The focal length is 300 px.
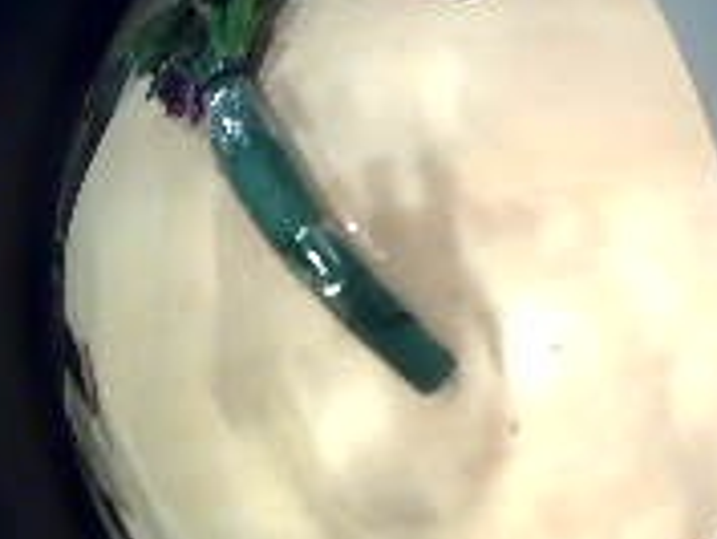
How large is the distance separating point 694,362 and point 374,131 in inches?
12.16

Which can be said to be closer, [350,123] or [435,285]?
[435,285]

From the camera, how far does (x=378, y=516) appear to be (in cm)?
21.2

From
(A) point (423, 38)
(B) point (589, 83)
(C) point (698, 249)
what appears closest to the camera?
(C) point (698, 249)

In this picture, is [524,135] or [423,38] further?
[423,38]

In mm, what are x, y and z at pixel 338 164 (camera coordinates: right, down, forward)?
(-19, -70, 233)

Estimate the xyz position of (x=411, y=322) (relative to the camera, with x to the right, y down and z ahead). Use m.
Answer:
(0.028, 0.029, 0.181)

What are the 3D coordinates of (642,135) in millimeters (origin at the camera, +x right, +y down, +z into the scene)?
(196, -118, 157)

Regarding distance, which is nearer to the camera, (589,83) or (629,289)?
(629,289)

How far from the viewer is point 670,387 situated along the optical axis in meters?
0.134

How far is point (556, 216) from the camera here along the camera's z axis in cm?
17.7

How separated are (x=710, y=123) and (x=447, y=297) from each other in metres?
0.289

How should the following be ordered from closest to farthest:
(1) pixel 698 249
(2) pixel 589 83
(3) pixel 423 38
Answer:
(1) pixel 698 249, (2) pixel 589 83, (3) pixel 423 38

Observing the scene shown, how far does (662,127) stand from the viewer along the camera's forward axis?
0.493 feet

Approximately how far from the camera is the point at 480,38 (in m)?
0.211

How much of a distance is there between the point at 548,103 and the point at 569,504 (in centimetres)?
31.5

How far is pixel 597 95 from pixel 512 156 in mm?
93

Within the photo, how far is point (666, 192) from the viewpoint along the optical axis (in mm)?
146

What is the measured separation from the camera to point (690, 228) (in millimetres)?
135

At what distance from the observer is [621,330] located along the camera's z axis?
0.154 m

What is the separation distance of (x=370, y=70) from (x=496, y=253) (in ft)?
0.563

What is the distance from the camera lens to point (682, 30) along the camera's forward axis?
0.447 ft

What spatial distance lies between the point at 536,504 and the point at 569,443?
57 millimetres
